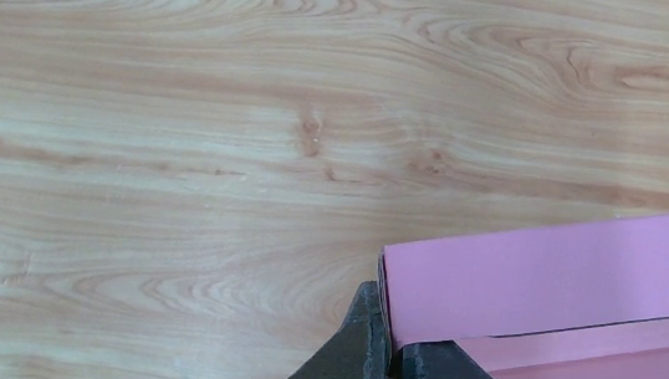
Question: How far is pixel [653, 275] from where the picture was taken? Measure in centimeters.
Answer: Roughly 10.2 cm.

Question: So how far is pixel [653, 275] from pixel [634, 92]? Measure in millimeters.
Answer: Roughly 352 mm.

